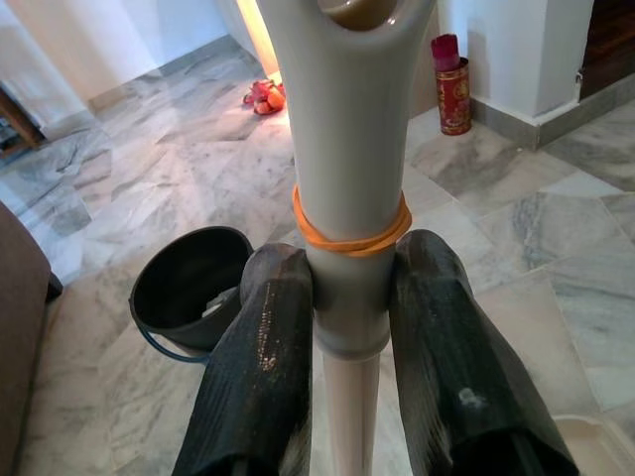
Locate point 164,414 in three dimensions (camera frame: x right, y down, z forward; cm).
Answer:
(-37.4, 43.4, 97.5)

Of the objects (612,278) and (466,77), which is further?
(466,77)

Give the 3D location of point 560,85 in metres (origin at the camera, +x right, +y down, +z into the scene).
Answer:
(0.678, -0.421, 1.112)

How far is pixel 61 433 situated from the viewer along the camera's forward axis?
1027 millimetres

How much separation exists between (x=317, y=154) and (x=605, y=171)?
1.27 meters

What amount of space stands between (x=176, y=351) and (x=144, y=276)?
0.622 ft

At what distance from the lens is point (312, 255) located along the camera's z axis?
8.4cm

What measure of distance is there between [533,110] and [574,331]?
647 millimetres

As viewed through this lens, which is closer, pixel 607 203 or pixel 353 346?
pixel 353 346

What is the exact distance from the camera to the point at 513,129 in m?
1.23

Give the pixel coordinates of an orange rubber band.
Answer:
[349,244]

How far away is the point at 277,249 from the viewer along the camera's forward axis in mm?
93

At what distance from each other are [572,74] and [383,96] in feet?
4.35

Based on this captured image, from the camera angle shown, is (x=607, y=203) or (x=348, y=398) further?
(x=607, y=203)

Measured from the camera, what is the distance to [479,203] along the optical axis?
43.98 inches

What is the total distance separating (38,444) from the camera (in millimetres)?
1025

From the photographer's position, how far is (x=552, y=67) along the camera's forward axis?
1070 millimetres

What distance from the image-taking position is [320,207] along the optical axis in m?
0.07
